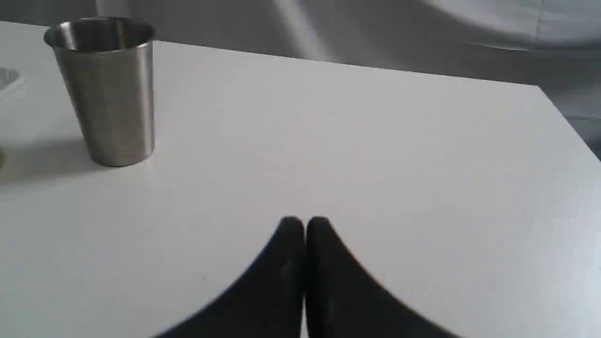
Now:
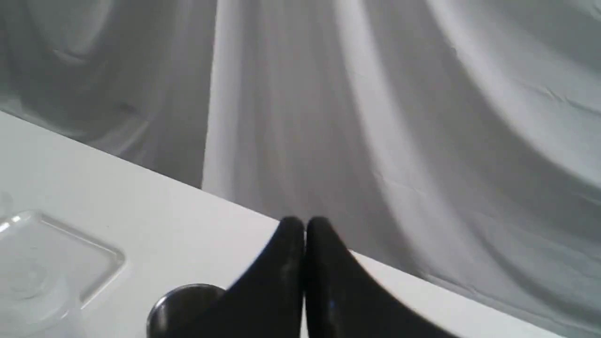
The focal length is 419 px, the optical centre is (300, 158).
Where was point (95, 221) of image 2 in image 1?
out of view
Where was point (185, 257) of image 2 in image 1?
hidden
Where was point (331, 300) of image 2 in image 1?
on the gripper
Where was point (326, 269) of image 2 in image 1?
on the gripper
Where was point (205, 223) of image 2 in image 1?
hidden
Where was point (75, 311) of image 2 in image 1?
out of view
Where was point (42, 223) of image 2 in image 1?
out of view
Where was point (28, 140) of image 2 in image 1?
out of view
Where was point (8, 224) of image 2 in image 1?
out of view
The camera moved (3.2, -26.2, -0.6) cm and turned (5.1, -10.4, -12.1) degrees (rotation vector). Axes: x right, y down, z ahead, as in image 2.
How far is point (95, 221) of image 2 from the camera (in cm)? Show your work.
In image 1: out of view, so can't triangulate
Depth ≈ 64.0 cm
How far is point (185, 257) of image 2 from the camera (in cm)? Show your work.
In image 1: hidden, so can't triangulate
Depth ≈ 61.5 cm
